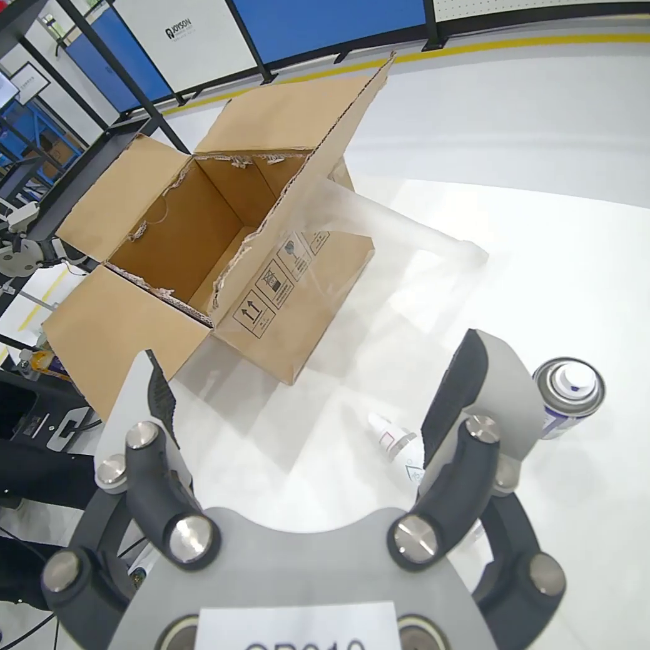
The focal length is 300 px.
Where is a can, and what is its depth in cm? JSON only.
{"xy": [570, 385], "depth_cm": 18.3}
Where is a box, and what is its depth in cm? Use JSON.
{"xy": [194, 243], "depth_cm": 53.6}
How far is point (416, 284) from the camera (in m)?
0.39
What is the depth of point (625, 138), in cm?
98.0
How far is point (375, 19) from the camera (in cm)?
181.2
